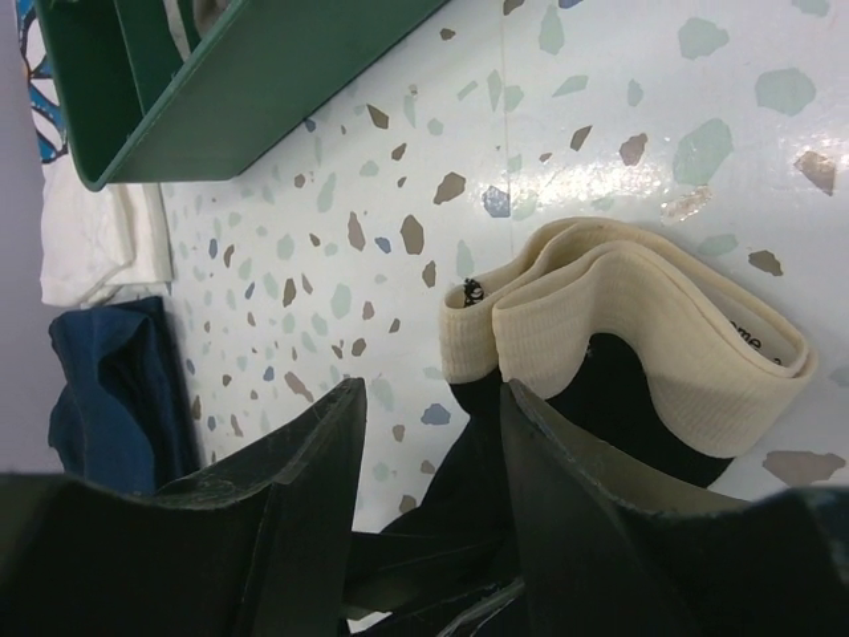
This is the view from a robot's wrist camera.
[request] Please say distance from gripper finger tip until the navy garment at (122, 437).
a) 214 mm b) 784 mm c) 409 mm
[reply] c
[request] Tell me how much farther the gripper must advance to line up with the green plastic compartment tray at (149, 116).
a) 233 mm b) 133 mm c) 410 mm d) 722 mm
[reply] b
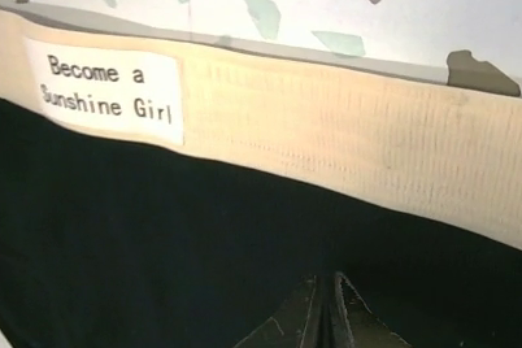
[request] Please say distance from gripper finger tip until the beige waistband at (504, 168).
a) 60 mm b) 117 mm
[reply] a
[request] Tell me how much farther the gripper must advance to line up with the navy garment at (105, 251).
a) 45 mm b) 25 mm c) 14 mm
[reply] a
